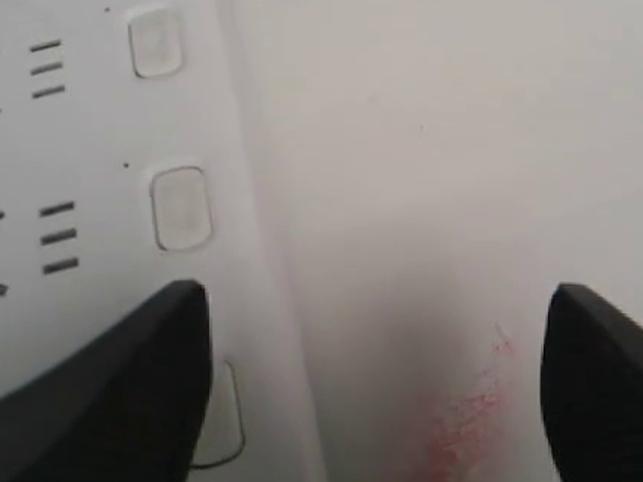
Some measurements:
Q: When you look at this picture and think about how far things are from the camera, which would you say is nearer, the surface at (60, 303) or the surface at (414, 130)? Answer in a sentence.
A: The nearer to the camera, of the surface at (60, 303) and the surface at (414, 130), is the surface at (60, 303).
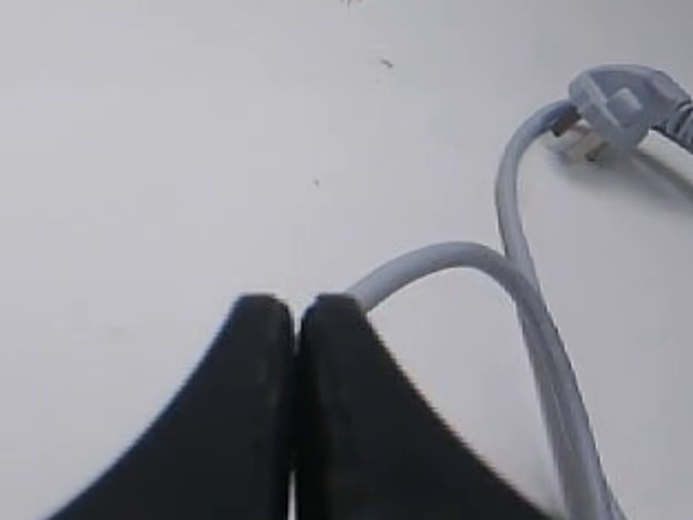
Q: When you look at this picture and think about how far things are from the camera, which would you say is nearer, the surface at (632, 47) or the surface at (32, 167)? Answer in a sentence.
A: The nearer to the camera, of the surface at (632, 47) and the surface at (32, 167), is the surface at (32, 167).
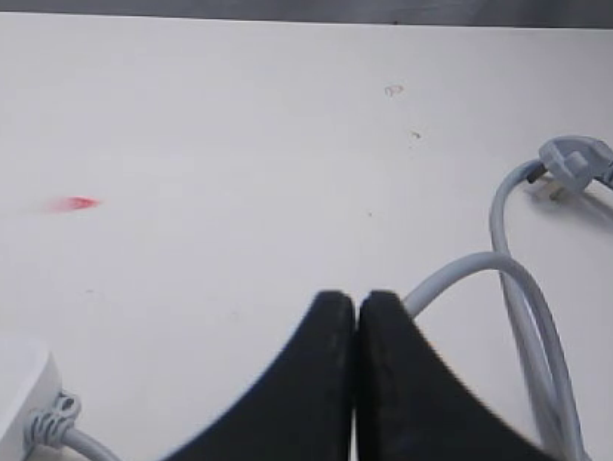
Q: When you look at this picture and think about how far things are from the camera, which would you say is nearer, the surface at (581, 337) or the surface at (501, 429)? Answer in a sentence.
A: The nearer to the camera, of the surface at (581, 337) and the surface at (501, 429), is the surface at (501, 429).
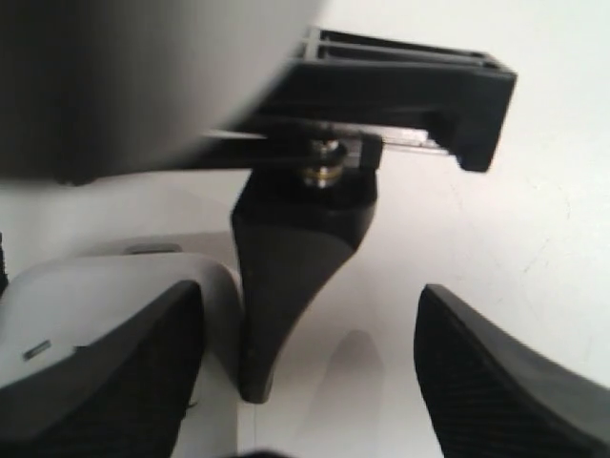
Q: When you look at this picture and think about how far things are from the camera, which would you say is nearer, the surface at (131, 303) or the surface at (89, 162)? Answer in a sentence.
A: The nearer to the camera, of the surface at (131, 303) and the surface at (89, 162), is the surface at (89, 162).
